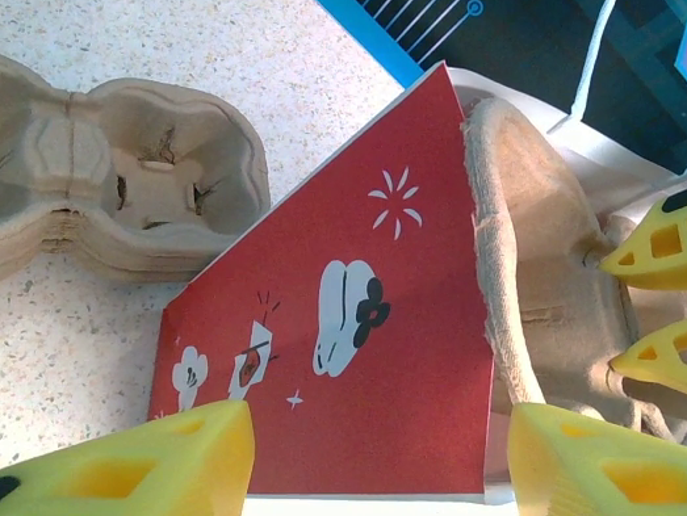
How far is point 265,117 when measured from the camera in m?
0.442

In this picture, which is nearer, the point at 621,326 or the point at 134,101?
the point at 621,326

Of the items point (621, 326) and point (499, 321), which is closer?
point (499, 321)

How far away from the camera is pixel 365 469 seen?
125 mm

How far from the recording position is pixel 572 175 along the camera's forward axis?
0.175m

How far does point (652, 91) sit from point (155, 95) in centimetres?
48.0

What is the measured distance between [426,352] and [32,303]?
27.3 centimetres

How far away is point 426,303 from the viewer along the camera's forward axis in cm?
11.8

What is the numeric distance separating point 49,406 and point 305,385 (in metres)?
0.210

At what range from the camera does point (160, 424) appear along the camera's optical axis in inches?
3.23

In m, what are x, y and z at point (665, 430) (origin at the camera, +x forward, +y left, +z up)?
(0.178, -0.116, -0.062)

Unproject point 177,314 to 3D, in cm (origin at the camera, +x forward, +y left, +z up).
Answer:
(27.9, 8.8, -3.0)

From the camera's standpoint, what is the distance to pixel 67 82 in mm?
360

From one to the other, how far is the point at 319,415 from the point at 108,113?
21.6 centimetres

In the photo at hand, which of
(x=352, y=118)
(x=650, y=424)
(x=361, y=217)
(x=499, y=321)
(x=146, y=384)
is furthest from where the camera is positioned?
(x=352, y=118)

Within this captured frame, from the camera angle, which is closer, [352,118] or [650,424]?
[650,424]

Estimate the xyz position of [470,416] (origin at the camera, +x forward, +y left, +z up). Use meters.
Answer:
(0.103, -0.026, -0.032)

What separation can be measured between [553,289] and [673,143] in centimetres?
46.1

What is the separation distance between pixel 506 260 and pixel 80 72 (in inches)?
14.45

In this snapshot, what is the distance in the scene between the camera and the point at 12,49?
34.9 centimetres

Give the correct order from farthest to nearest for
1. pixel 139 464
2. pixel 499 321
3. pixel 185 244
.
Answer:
pixel 185 244 → pixel 499 321 → pixel 139 464

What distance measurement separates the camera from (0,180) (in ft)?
0.830

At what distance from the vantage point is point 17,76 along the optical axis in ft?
0.819
